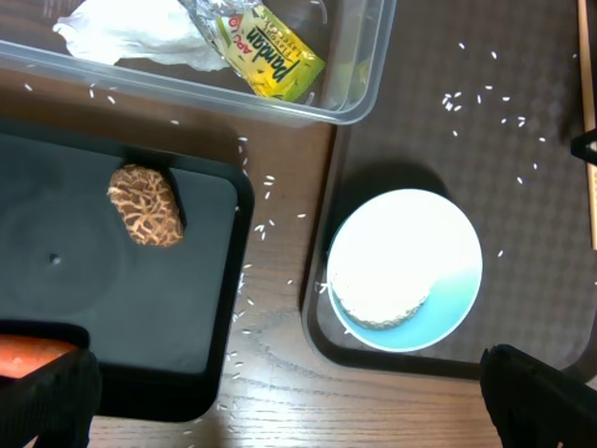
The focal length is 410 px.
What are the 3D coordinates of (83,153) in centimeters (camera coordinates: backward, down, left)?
(-28.9, -5.1, 15.6)

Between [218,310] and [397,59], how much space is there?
246 millimetres

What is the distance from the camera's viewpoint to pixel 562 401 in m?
0.069

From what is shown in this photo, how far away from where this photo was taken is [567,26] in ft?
1.146

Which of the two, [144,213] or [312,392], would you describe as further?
[312,392]

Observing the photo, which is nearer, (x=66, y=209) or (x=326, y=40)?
(x=66, y=209)

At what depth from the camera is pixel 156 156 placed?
0.294 metres

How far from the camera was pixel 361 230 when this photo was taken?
31.4cm

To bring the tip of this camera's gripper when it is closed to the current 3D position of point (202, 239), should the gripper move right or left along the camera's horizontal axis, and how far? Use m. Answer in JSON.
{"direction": "left", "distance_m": 0.072}

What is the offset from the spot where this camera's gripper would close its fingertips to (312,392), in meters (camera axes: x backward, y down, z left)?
(-0.247, 0.109, -0.015)

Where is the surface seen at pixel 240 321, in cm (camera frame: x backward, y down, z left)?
(-32.5, 7.9, 4.7)

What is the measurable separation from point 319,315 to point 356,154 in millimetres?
134

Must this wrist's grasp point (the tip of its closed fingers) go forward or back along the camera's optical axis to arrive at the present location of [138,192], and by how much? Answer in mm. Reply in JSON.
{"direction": "forward", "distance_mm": 182}

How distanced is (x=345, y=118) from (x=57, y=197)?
0.701 ft

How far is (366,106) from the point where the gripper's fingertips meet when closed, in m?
0.171

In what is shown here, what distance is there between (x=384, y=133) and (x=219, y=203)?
0.472 ft

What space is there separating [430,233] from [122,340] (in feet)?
0.831

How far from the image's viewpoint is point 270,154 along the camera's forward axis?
12.46 inches

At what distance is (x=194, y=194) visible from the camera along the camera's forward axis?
306 millimetres

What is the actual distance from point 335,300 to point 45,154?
0.234 m

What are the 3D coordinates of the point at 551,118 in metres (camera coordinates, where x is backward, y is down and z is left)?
(-0.355, -0.092, -0.222)

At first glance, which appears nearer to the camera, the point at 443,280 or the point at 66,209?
the point at 66,209

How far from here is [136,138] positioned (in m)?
0.298

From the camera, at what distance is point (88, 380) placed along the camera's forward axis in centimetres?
9.1

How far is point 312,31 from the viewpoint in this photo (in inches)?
12.20

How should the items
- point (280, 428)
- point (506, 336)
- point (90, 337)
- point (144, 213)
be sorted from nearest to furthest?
1. point (144, 213)
2. point (90, 337)
3. point (280, 428)
4. point (506, 336)

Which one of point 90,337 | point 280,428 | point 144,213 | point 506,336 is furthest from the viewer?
point 506,336
